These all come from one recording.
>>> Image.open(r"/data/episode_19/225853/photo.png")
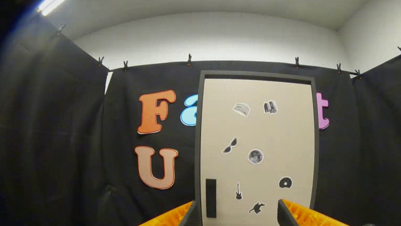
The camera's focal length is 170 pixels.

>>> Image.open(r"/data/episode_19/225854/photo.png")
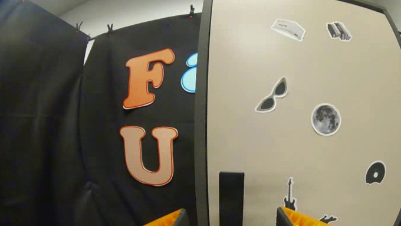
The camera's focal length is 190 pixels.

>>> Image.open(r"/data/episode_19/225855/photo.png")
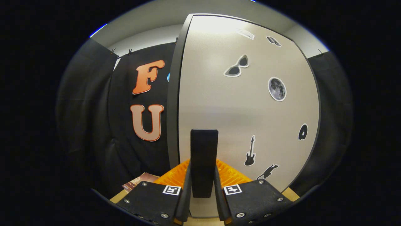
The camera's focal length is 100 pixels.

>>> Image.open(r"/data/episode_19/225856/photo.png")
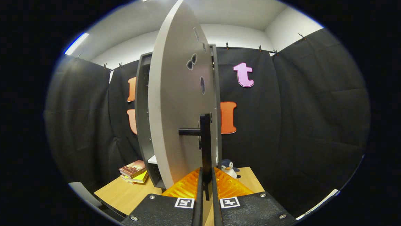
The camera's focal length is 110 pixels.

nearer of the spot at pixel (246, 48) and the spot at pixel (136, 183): The spot at pixel (136, 183)
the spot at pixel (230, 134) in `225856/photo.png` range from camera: 35.6 inches
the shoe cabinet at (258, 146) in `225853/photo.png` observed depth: 18.0 inches
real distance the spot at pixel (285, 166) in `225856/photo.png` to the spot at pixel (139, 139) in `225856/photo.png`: 47.8 inches
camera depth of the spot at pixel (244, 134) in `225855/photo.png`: 5.4 inches
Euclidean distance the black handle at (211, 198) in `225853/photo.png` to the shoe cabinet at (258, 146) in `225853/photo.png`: 8.6 inches
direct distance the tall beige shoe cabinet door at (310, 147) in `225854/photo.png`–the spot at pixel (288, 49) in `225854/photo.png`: 6.2 inches
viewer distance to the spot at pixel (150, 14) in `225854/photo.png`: 46.8 inches
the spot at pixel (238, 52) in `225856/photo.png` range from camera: 36.6 inches
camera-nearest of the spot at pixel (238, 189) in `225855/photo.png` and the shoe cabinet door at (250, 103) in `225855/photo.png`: The spot at pixel (238, 189) in `225855/photo.png`
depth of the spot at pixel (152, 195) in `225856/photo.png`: 2.4 inches
